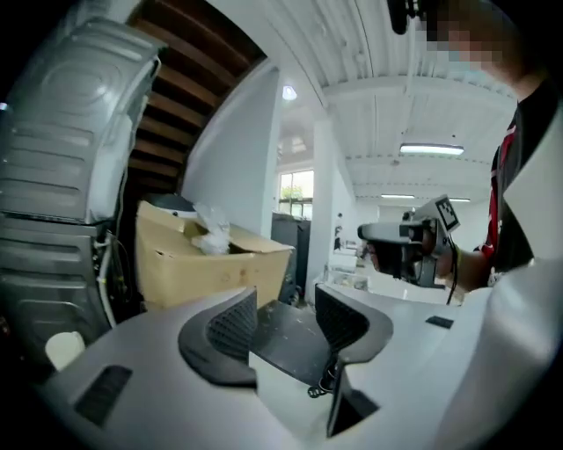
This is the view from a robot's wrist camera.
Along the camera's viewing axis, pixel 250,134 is 96.7cm out.
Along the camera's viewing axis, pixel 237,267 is 39.8cm out.
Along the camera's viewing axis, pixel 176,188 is 166.2cm out.
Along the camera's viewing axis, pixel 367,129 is 180.2cm out.
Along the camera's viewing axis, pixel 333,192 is 147.8cm out.
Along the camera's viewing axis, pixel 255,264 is 45.7cm out.
